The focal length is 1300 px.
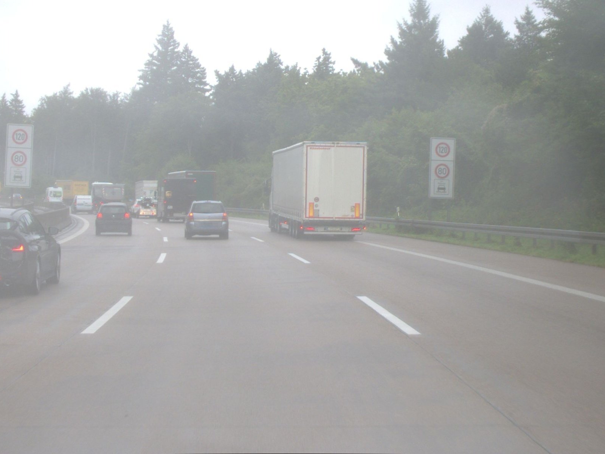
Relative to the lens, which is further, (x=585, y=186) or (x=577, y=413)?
(x=585, y=186)

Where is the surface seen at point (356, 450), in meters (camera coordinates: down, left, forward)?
(1.37, -0.34, 8.02)

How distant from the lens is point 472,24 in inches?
2427

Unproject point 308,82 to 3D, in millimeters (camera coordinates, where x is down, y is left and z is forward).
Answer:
(-5615, -234, 50663)

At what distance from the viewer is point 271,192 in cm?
5104

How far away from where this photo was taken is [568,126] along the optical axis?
52.8 m

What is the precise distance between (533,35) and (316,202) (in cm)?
1653

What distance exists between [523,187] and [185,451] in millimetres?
55195

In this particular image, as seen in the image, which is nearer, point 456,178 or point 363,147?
point 363,147

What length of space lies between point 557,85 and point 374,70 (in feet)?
28.8

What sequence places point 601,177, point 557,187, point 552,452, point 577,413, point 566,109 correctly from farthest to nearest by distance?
point 557,187 > point 566,109 > point 601,177 > point 577,413 > point 552,452

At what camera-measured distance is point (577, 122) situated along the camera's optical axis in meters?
52.5

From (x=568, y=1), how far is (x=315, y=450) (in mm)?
38459

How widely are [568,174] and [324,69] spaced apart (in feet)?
35.8

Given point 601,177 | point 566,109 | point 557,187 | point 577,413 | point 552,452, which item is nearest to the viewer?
point 552,452

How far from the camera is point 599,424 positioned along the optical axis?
29.9 feet

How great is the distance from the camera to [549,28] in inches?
1930

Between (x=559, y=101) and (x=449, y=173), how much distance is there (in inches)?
242

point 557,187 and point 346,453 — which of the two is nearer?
point 346,453

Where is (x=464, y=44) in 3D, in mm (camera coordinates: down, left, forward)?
(-8611, -7728, 61796)

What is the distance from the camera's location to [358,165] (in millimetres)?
50925

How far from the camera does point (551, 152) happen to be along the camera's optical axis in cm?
5232

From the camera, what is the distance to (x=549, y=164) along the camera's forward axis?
5189 centimetres
